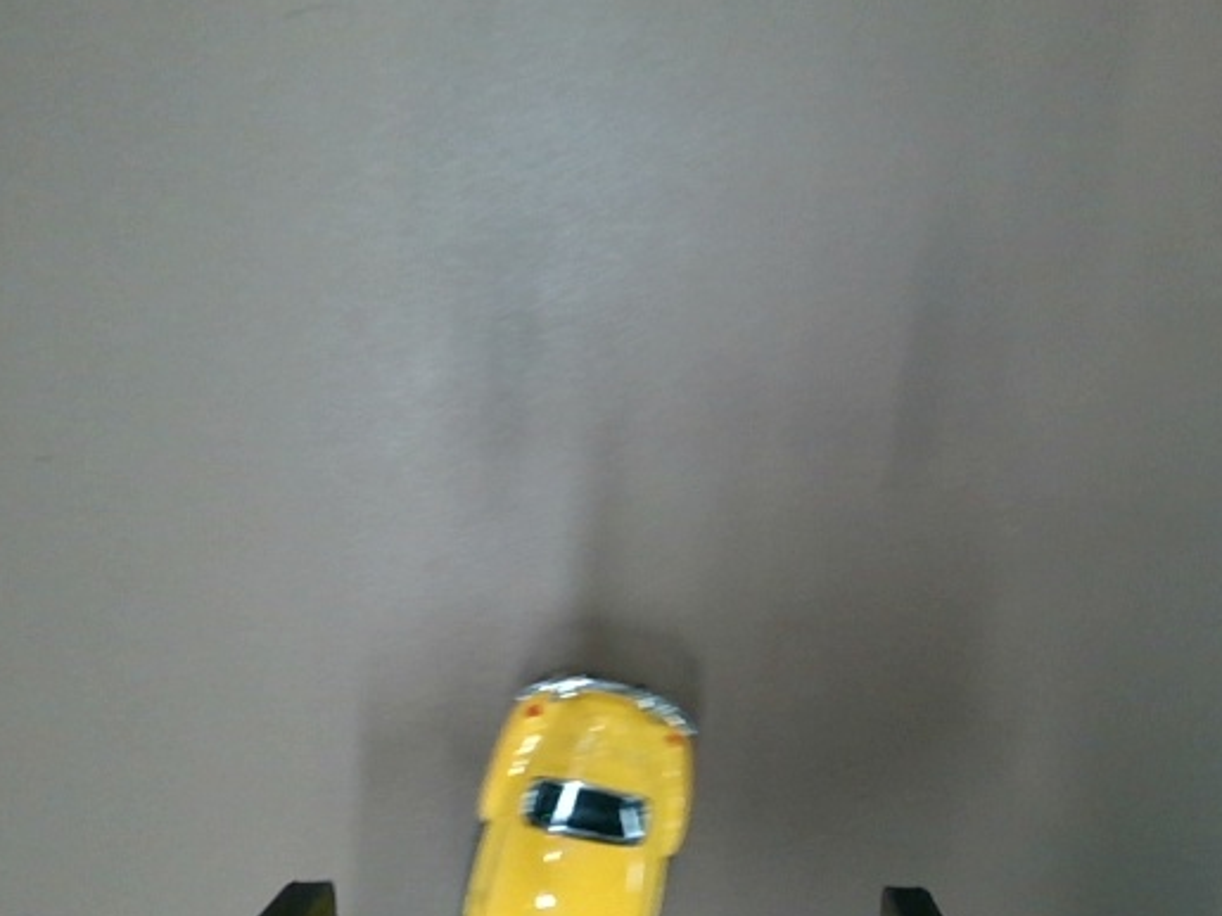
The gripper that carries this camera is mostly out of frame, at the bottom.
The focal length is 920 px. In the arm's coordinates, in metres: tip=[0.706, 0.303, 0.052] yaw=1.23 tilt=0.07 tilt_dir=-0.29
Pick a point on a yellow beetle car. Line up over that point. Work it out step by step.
Yellow beetle car: pixel (584, 800)
Spot straight below the gripper: (620, 825)
Error right in the picture: about -0.007 m
Error up in the picture: about 0.006 m
Picture right, in the arm's axes = (cos(yaw), sin(yaw)) = (cos(1.23), sin(1.23)) = (0.334, 0.942)
Picture up, in the arm's axes = (-sin(yaw), cos(yaw)) = (-0.942, 0.334)
Move = error right * picture right + error up * picture up = -0.007 * (0.334, 0.942) + 0.006 * (-0.942, 0.334) = (-0.008, -0.005) m
Target = tip + move = (0.706, 0.303) + (-0.008, -0.005) = (0.698, 0.298) m
Distance to move = sqrt((-0.008)^2 + (-0.005)^2) = 0.009 m
Lined up before moving (within 0.02 m)? 0.009 < 0.02, so yes
